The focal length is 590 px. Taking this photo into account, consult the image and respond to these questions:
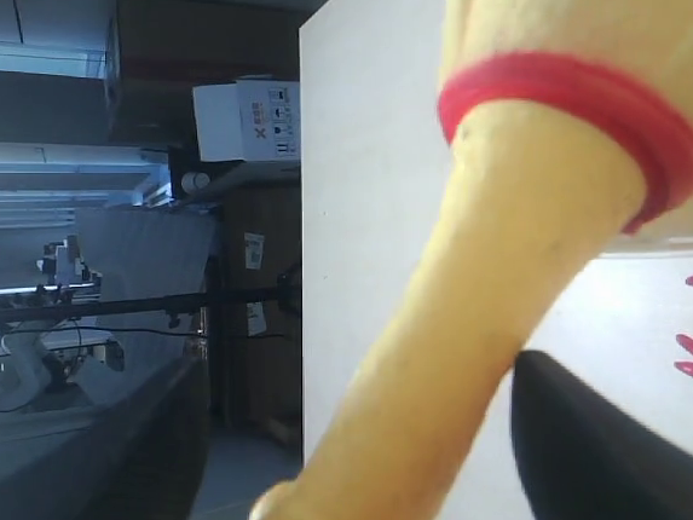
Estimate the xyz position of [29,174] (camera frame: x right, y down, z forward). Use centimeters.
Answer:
(-203.6, -55.1, 389.4)

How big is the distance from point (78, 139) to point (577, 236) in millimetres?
2755

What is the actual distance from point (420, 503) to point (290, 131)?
140.2cm

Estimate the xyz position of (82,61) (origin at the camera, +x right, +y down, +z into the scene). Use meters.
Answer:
(-0.880, -0.666, 2.003)

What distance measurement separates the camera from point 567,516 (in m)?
0.095

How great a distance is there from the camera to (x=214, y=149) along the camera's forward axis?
4.568ft

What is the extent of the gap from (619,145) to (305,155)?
0.698 meters

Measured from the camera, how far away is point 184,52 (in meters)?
1.539

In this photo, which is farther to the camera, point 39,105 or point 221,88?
point 39,105

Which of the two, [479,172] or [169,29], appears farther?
[169,29]

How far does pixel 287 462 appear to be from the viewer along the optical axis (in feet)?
5.151

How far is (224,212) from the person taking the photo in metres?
1.751

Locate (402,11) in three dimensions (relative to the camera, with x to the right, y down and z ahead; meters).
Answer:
(0.052, -0.232, 0.549)

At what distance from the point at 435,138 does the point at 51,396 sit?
230.8 cm

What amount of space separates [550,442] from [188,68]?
1.598m

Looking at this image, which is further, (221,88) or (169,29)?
(169,29)

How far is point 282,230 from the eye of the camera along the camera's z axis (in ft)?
5.531

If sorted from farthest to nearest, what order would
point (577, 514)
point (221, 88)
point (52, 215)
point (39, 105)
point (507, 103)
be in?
1. point (52, 215)
2. point (39, 105)
3. point (221, 88)
4. point (507, 103)
5. point (577, 514)

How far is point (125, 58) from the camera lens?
1.511 meters

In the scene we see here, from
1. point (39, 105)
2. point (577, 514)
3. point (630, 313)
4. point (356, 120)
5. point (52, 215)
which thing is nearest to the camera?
point (577, 514)

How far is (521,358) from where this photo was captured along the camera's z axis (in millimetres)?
112

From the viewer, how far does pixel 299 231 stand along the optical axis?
66.64 inches

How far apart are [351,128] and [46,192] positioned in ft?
12.985
